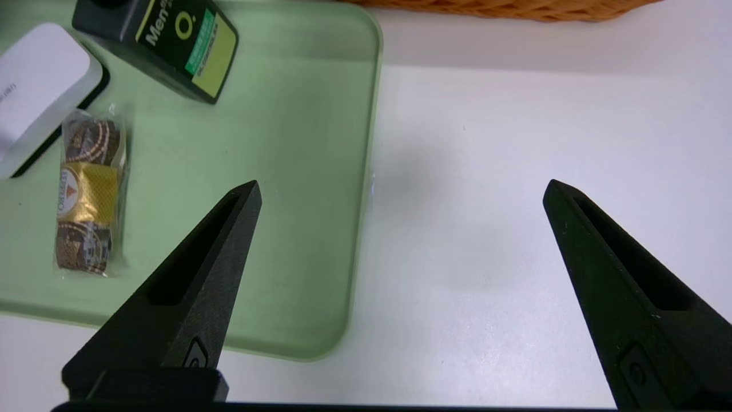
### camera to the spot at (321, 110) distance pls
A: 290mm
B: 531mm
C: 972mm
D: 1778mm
A

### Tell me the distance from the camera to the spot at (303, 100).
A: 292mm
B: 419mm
A

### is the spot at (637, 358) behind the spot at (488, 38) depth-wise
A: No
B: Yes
A

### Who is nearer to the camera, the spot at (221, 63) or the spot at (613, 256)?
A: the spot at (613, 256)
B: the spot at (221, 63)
A

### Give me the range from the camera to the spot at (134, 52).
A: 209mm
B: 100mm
A

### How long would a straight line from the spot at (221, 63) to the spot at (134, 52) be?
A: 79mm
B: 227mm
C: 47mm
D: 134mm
A

